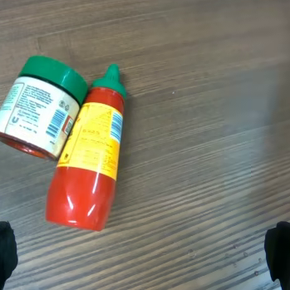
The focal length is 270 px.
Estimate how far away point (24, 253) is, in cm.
26.5
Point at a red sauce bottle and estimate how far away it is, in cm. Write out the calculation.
Position in the image: (89, 160)
Edge pixels: (67, 140), (119, 151)
Size in the image = sqrt((119 - 67)**2 + (151 - 140)**2) = 53 px
Physical size ~ 5.1 cm
Distance = focal length * physical size / size in the image = 270 * 5.1 / 53 = 26.0 cm
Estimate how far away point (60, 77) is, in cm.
24.9
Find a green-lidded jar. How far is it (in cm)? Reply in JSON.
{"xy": [38, 107], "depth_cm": 23.6}
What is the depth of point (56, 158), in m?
0.260
